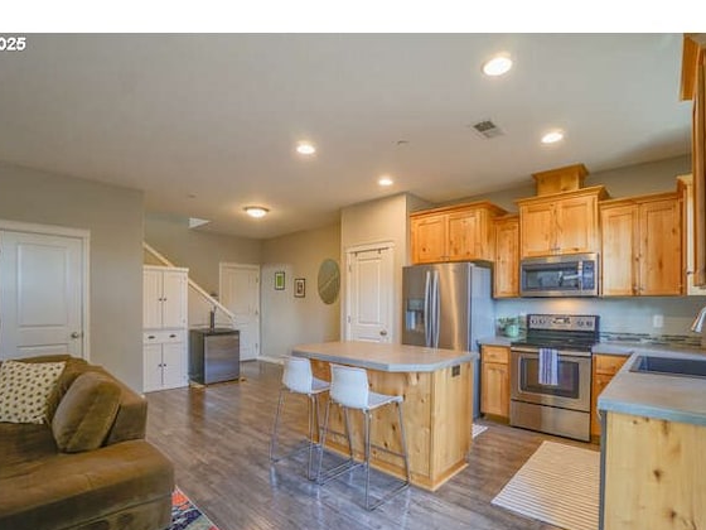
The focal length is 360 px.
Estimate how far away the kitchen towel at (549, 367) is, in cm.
342.2
